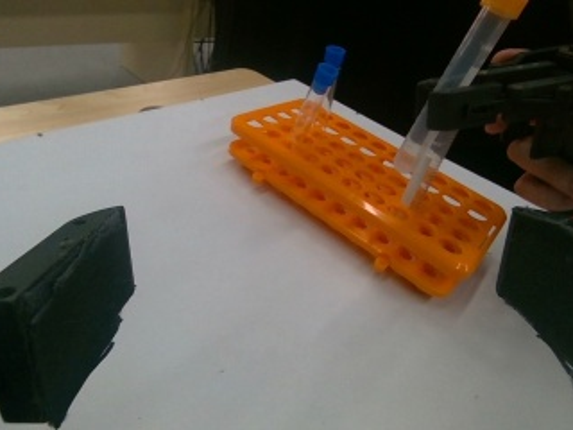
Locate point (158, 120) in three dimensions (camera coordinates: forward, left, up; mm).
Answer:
(426, 142, 104)

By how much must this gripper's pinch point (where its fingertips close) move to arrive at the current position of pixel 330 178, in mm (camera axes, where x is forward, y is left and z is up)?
(212, -30, 32)

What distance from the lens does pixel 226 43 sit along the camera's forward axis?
1.393 metres

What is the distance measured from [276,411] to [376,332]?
9.5 cm

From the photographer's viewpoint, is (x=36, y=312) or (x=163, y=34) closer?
(x=36, y=312)

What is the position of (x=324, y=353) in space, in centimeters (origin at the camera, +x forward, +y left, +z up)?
(25.0, -2.5, -8.9)

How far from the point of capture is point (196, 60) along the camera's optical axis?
176.5 cm

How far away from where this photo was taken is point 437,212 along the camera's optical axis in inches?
12.73

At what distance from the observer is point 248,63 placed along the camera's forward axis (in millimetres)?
1445

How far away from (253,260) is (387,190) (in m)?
0.132

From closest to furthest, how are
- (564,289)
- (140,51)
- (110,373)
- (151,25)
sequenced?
1. (564,289)
2. (110,373)
3. (151,25)
4. (140,51)

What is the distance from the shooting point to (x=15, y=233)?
26.1cm

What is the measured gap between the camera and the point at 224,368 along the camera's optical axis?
0.739ft

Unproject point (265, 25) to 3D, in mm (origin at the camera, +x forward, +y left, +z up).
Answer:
(1368, 73, 668)

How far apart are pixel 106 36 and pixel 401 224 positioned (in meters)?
1.620

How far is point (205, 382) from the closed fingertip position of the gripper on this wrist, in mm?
148

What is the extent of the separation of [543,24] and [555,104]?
2.704ft

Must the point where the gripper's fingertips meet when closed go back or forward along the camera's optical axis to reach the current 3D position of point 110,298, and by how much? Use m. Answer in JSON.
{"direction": "back", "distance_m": 0.032}

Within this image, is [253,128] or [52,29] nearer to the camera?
[253,128]

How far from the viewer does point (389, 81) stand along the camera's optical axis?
114.3 centimetres

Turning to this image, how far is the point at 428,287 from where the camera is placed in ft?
0.964

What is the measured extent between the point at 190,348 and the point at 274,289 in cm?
7.6

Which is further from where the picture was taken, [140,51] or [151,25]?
[140,51]

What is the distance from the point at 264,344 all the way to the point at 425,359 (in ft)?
0.366

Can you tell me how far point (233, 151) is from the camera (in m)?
0.377

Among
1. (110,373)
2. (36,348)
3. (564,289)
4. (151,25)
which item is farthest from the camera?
(151,25)

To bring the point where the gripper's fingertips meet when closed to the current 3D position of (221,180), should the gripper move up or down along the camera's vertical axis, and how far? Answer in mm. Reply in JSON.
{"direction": "up", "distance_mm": 35}
